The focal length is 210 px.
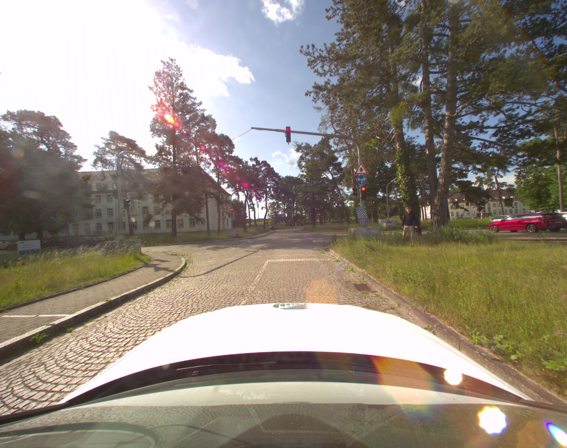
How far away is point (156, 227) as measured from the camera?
175ft

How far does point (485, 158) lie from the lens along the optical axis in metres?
13.0

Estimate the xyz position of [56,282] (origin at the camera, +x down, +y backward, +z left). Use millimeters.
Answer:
(1603, -5791, 6292)

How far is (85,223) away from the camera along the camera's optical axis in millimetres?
53240

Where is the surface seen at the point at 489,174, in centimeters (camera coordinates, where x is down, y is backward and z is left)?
(-1548, -6913, -6584)

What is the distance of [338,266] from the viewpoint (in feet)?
25.3

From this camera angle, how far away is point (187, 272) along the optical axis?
26.7 feet

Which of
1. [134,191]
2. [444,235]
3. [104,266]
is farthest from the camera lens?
[134,191]

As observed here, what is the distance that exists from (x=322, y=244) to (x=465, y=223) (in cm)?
2425

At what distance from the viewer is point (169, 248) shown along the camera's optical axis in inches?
723

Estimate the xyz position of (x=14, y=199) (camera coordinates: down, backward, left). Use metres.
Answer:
(-2.34, -21.33, 27.46)

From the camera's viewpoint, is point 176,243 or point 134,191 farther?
point 134,191

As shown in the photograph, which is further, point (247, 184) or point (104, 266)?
point (247, 184)

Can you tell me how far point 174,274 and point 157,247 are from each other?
14495 mm

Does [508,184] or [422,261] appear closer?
[422,261]

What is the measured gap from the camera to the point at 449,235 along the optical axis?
8984 millimetres

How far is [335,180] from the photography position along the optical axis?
41.6 metres

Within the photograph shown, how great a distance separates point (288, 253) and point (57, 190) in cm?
2907

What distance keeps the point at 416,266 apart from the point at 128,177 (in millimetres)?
54320

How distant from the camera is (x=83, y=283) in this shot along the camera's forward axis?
591 cm

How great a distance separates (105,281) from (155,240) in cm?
2131

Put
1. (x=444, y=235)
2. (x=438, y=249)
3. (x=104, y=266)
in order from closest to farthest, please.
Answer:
1. (x=438, y=249)
2. (x=104, y=266)
3. (x=444, y=235)

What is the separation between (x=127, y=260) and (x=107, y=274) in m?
2.51
